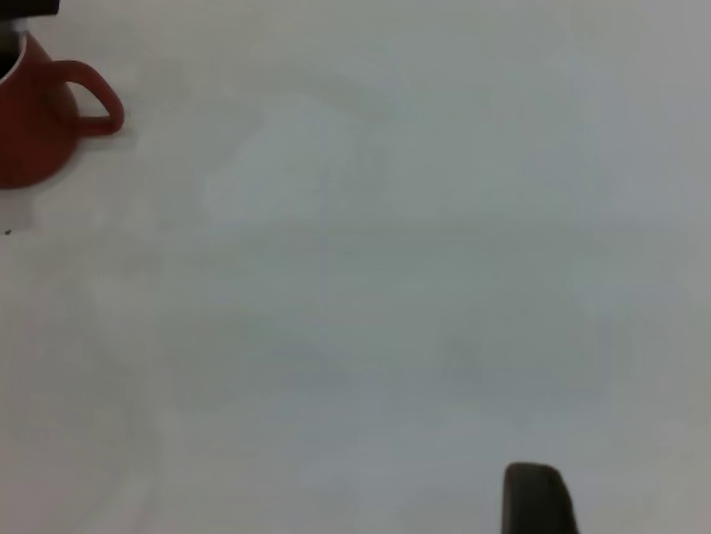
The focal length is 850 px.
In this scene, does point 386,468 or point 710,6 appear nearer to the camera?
point 386,468

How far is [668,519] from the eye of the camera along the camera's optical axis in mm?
465

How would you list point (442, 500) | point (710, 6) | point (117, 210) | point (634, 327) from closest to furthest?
point (442, 500)
point (634, 327)
point (117, 210)
point (710, 6)

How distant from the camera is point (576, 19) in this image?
25.98 inches

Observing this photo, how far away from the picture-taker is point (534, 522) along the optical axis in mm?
105

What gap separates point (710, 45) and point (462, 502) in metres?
0.397

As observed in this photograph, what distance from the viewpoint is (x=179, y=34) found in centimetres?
66.7

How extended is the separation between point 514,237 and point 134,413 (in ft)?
0.864

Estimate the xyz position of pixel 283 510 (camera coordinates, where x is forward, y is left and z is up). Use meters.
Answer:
(0.476, 0.040, -0.136)

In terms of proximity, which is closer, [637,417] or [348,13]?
[637,417]

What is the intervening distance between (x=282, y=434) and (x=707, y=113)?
1.228 ft

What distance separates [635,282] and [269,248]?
23.7cm

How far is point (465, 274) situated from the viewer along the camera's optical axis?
54.9cm

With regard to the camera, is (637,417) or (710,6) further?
(710,6)

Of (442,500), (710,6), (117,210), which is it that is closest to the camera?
(442,500)

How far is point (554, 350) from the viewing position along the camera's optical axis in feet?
1.704

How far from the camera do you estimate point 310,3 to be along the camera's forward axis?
2.227 ft

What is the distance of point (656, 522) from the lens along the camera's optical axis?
464 mm

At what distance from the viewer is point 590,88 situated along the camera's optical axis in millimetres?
624

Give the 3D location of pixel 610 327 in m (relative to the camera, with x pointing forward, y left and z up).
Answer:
(0.526, -0.158, -0.037)

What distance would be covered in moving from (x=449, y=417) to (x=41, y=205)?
31.1cm

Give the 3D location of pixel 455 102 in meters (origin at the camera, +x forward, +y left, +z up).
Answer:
(0.623, -0.072, 0.120)
